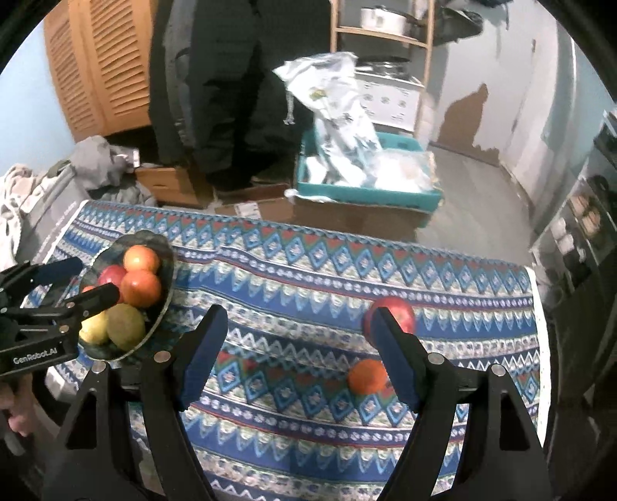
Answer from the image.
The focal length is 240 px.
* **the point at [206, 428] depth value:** 20.9 cm
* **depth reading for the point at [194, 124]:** 51.6 cm
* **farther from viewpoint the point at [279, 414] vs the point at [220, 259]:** the point at [220, 259]
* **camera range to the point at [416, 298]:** 32.3 cm
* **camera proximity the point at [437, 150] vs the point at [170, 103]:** the point at [170, 103]
